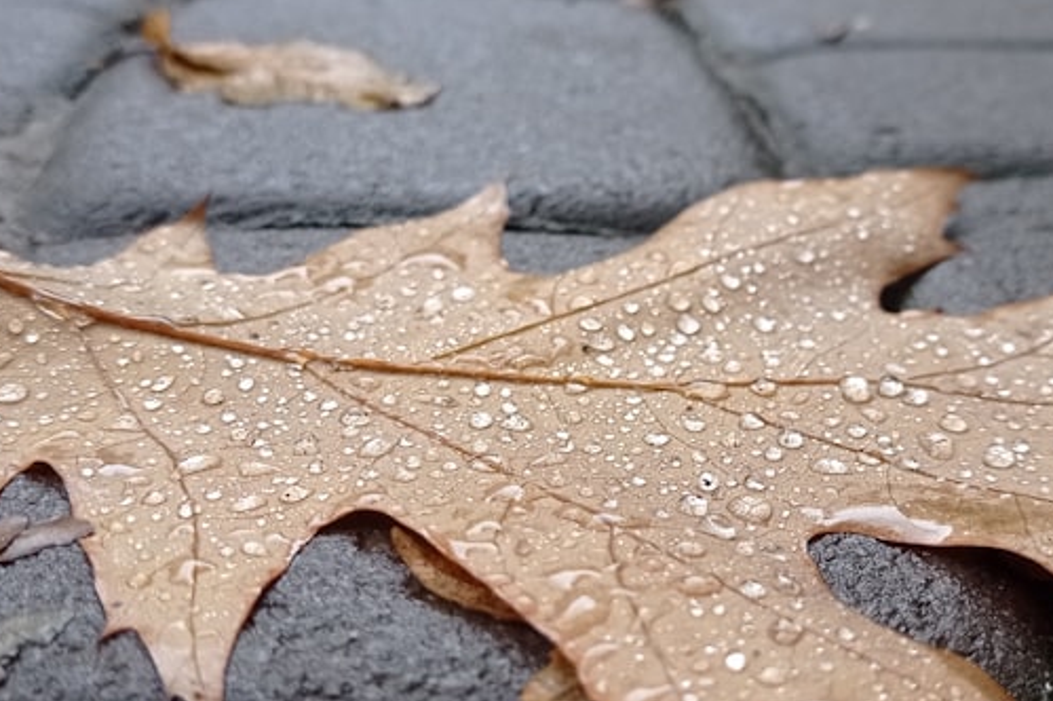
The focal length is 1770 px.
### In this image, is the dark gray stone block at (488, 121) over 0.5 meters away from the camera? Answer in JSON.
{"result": false}

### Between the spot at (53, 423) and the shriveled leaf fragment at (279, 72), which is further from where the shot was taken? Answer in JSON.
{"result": "shriveled leaf fragment at (279, 72)"}

